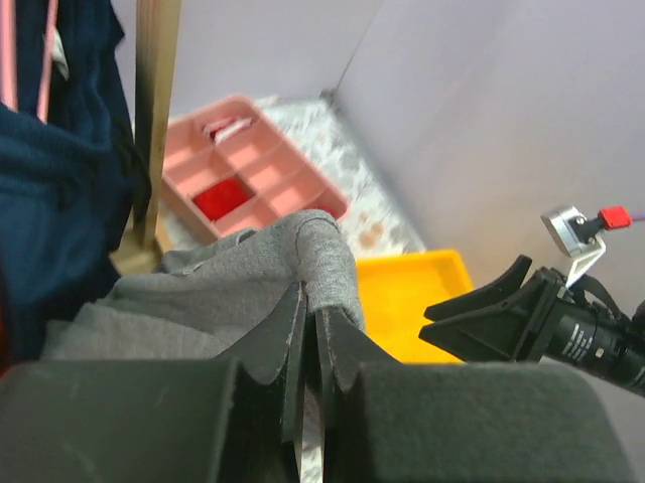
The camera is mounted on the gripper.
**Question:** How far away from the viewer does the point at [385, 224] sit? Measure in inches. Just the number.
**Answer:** 32.9

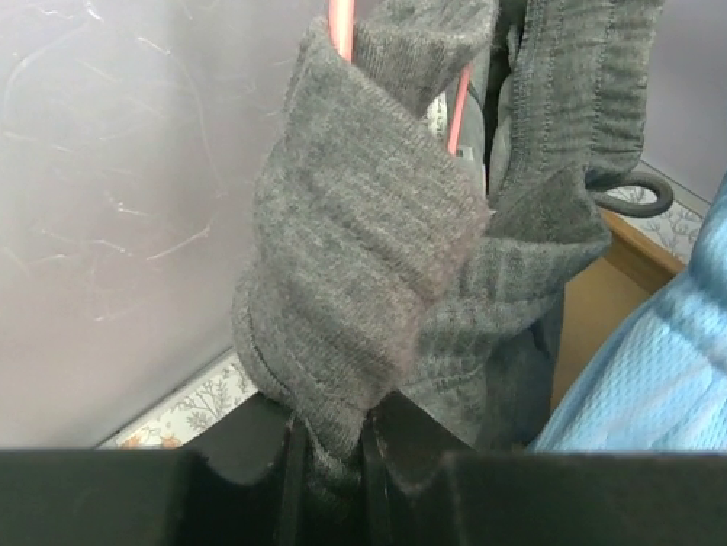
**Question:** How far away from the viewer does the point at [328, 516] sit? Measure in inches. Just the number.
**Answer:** 3.6

